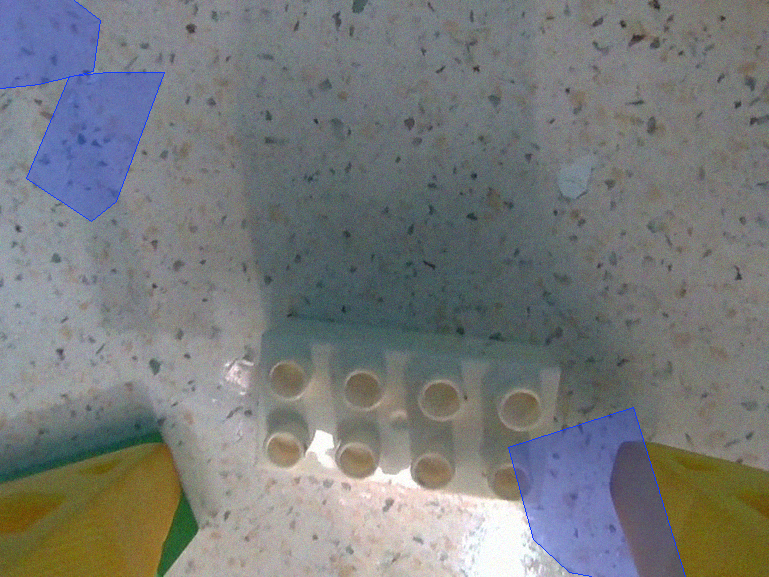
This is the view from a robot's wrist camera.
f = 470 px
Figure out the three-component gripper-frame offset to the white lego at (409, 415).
right by 0.3 cm; up by 0.5 cm; forward by 1.0 cm
